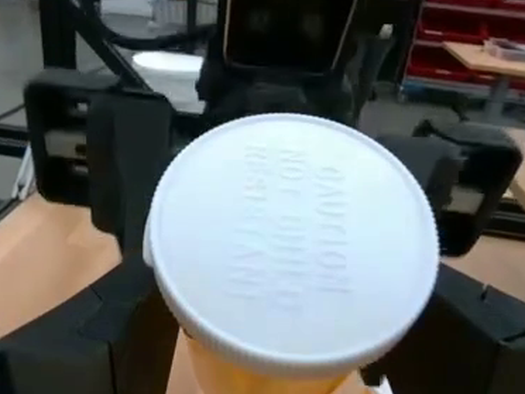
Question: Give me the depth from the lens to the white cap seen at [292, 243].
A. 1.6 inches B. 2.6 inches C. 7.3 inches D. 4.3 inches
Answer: B

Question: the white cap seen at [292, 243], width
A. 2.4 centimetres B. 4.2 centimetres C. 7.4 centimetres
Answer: B

